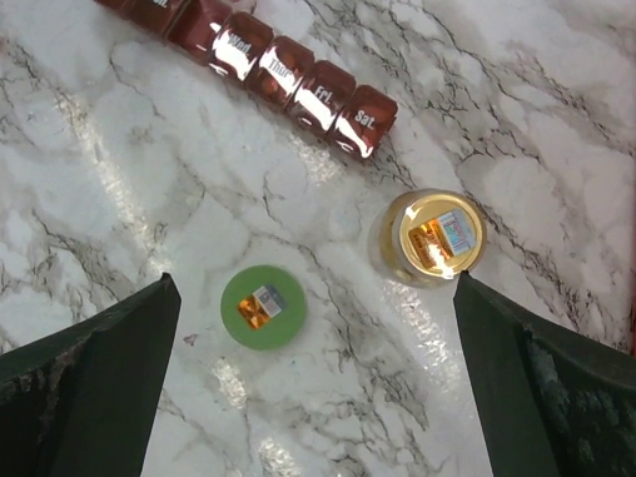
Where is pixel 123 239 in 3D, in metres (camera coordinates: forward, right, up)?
(0.308, -0.120, -0.001)

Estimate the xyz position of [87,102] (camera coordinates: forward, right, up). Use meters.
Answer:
(0.311, -0.145, 0.086)

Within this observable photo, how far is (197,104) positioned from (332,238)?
12.0 cm

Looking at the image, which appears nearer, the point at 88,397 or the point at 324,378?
the point at 88,397

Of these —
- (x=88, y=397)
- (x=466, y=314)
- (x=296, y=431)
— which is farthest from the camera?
(x=296, y=431)

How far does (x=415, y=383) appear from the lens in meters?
0.302

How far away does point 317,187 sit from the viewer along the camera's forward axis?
1.008 feet

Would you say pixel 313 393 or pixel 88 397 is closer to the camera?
pixel 88 397

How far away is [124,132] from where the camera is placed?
31.0 cm

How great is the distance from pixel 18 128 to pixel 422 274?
26.7 cm

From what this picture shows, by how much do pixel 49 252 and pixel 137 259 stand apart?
0.179 feet

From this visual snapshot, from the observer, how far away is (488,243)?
0.304 meters

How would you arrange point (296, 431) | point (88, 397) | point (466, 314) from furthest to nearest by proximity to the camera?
point (296, 431) → point (466, 314) → point (88, 397)

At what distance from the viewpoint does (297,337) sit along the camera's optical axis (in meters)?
0.304

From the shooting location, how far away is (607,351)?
87 mm

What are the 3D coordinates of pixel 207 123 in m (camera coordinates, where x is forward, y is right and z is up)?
(0.310, -0.069, 0.072)

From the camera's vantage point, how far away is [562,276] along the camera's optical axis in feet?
0.994

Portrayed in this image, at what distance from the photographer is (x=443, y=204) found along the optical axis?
212 millimetres

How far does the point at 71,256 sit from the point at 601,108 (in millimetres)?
348

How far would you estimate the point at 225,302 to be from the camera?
28.9 centimetres

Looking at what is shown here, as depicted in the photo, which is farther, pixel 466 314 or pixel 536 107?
pixel 536 107

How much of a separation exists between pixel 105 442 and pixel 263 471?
0.720ft

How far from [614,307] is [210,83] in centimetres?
29.1
